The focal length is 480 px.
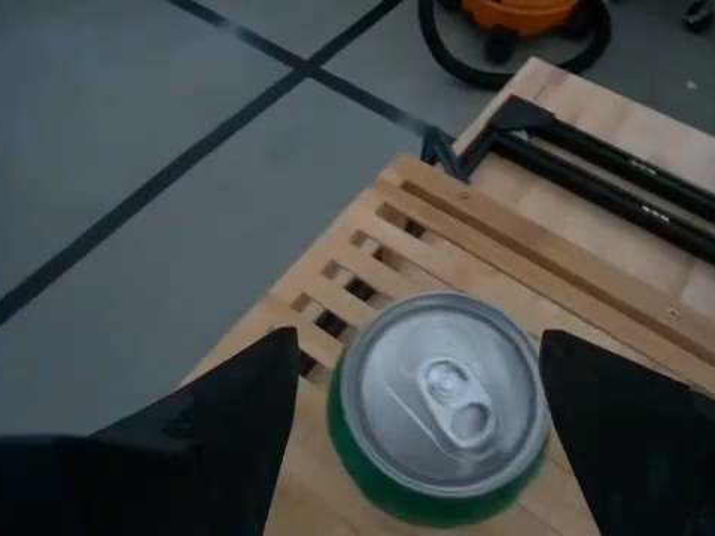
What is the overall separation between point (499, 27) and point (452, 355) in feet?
7.488

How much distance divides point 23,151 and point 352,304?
186.2 centimetres

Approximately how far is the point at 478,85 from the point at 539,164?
1467 mm

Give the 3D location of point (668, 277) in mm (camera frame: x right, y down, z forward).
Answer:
(314, 10, 466)

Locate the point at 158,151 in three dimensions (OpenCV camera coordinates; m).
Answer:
(-0.671, -0.396, 1.677)

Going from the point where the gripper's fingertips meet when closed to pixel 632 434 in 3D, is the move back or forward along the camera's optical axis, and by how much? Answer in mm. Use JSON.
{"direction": "back", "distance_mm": 36}

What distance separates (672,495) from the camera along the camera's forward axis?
64mm

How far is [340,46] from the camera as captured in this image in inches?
77.51

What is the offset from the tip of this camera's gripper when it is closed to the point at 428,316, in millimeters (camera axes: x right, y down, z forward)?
(3, -7, 26)

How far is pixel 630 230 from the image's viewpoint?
1.627 ft

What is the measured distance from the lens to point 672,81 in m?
1.946

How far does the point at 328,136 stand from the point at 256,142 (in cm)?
24.6

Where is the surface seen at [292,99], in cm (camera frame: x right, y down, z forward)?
(-23.6, -62.3, 180.1)

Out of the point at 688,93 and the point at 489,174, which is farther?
the point at 688,93

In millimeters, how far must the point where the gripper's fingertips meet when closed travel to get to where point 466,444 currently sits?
27

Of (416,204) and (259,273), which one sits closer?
(416,204)

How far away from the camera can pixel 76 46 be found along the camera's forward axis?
1.976m

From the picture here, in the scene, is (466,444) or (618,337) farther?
(618,337)

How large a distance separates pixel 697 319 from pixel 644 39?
237.5 centimetres

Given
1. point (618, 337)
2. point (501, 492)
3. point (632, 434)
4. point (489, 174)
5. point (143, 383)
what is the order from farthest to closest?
point (143, 383), point (489, 174), point (618, 337), point (501, 492), point (632, 434)

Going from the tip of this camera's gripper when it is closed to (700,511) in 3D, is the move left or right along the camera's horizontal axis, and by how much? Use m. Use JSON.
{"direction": "right", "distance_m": 0.028}

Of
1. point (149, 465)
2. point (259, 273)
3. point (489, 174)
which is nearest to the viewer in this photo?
point (149, 465)

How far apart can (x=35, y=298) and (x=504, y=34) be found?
1.989 metres

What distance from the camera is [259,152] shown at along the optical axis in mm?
1664

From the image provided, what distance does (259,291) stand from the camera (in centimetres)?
138.1

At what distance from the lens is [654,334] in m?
0.259

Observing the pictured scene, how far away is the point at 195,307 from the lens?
136.2 centimetres
